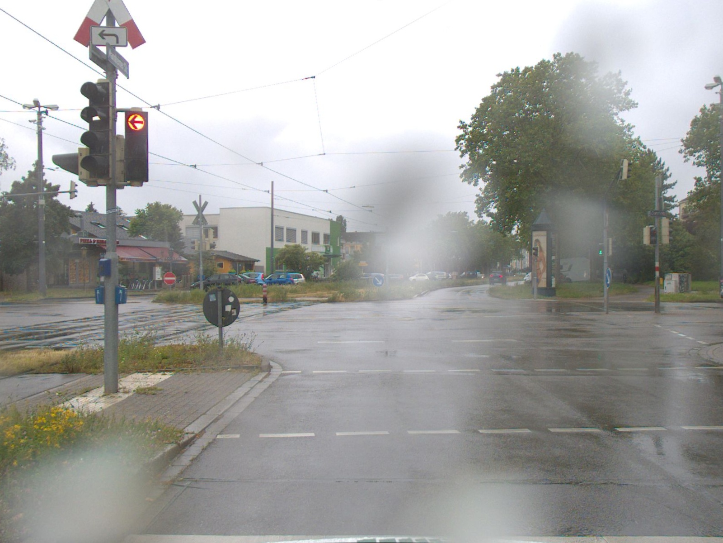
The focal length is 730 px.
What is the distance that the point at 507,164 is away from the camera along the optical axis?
49.3 metres

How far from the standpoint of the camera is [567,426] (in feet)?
23.4

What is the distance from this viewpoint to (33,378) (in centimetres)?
1056

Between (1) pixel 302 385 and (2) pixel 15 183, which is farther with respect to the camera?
(2) pixel 15 183

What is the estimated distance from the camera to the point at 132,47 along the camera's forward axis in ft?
13.4

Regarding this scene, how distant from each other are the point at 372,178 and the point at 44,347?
913 inches

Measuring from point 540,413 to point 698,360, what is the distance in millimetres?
6169

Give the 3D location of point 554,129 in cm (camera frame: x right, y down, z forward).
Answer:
(1388, -970, 5204)

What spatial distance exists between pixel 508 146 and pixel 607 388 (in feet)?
142

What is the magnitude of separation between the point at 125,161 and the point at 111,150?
1.51 feet

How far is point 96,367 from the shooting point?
35.9 feet

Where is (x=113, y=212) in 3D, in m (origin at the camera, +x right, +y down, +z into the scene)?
(-2.97, -0.67, 8.79)

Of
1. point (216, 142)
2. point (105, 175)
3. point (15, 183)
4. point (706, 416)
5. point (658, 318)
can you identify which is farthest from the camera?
point (15, 183)

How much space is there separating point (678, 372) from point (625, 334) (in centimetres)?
604

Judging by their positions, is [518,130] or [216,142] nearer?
[216,142]

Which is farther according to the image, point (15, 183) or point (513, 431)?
point (15, 183)

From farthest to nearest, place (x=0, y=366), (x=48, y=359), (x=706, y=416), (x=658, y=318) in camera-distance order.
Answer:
(x=658, y=318) > (x=48, y=359) > (x=0, y=366) > (x=706, y=416)

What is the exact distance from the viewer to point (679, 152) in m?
41.3

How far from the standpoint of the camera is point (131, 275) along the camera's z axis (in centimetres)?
6460

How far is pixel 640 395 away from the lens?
8.93 m

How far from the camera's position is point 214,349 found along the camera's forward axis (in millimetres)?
11239

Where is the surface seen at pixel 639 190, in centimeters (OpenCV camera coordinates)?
(1986, -550, 5167)

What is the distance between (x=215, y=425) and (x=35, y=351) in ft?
23.8
